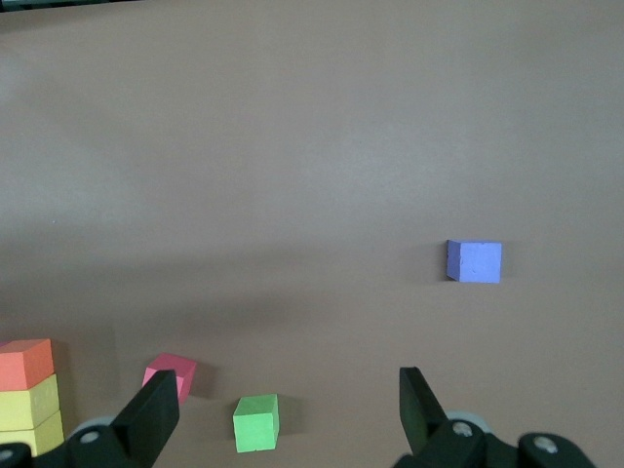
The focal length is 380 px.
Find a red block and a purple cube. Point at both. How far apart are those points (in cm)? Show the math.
Red block: pixel (26, 365), depth ~ 57.4 cm
Purple cube: pixel (475, 260), depth ~ 53.9 cm
Difference in the image plane ~ 69.2 cm
Depth difference = 57.4 - 53.9 = 3.5 cm
Straight-line distance = sqrt(difference in the image plane**2 + depth difference**2) = sqrt(69.2**2 + 3.5**2) = 69.3 cm
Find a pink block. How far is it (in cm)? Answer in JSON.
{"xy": [185, 368], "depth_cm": 59.8}
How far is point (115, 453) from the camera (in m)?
0.093
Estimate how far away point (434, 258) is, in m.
0.602
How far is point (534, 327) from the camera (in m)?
0.607
